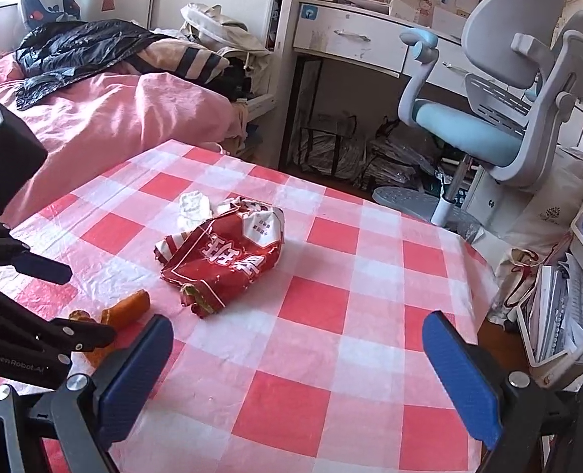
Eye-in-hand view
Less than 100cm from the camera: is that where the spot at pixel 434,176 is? no
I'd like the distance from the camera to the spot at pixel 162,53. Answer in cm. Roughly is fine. 62
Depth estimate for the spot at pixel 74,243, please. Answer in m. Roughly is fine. 0.27
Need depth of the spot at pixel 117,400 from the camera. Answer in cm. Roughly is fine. 7
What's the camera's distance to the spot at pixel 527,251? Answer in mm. 721
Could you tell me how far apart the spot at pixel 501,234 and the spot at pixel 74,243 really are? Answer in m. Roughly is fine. 1.02
